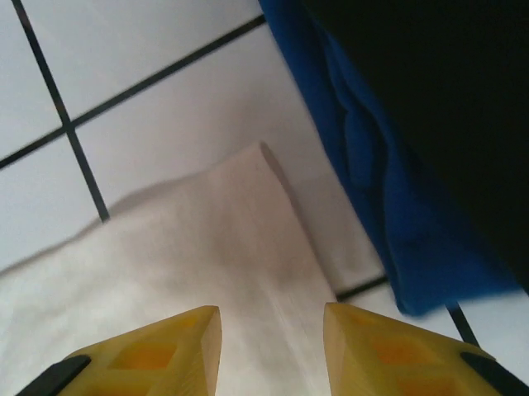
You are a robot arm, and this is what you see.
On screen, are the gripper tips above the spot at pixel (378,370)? Yes.
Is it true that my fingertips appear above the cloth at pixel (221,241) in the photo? No.
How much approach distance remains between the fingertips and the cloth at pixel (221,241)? Something like 3.0 centimetres.
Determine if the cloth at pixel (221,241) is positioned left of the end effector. Yes.
